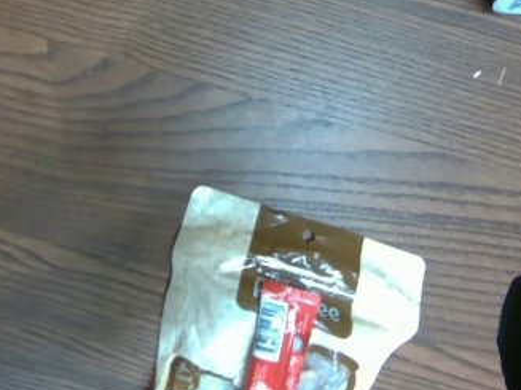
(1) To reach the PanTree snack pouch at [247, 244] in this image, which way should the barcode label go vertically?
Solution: up
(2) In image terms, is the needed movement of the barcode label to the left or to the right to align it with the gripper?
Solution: left
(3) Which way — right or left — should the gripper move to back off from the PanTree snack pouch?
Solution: left
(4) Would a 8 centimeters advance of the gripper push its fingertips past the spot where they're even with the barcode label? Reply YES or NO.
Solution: NO
